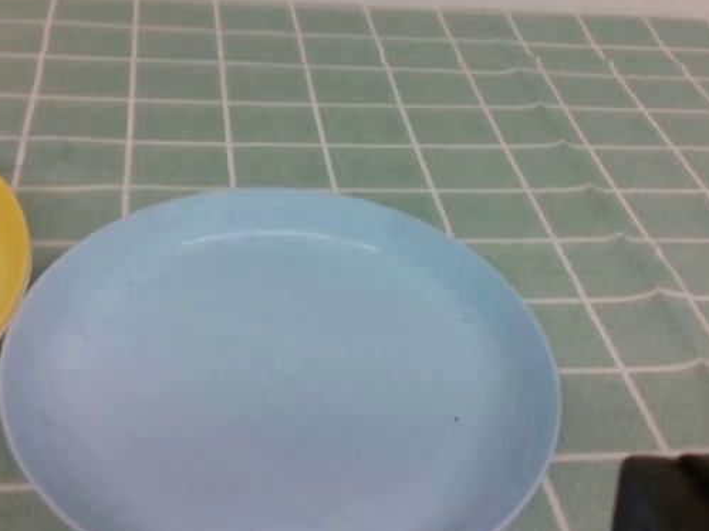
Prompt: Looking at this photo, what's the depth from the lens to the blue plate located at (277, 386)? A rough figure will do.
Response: about 30 centimetres

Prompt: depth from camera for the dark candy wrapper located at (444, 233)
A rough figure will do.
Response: dark candy wrapper not visible

